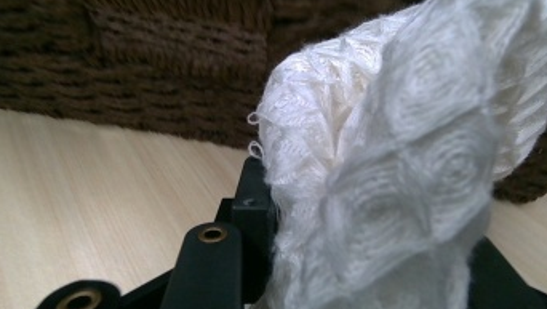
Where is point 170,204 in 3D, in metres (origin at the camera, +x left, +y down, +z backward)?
(0.056, 0.027, -0.192)

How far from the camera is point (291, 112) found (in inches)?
3.09

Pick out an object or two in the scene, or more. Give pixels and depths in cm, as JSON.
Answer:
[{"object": "crumpled white knitted cloth", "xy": [399, 178], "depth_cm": 5.7}]

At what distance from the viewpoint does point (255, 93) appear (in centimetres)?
16.7

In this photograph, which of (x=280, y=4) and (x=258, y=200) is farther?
(x=280, y=4)

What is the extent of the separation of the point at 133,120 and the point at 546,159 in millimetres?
216

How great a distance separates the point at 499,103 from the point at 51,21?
0.166 meters

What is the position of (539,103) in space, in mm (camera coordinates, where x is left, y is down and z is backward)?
(-51, -10, -65)

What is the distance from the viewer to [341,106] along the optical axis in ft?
0.254

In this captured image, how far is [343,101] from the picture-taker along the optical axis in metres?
0.078

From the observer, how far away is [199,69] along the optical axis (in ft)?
0.514

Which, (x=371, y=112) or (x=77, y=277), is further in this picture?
(x=77, y=277)

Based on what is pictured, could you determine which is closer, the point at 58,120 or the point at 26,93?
the point at 26,93

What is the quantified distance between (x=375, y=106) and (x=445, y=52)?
14mm

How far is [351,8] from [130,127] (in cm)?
15.4

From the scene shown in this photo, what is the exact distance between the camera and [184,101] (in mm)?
187

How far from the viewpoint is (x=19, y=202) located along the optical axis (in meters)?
0.192

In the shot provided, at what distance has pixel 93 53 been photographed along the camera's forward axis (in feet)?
0.533
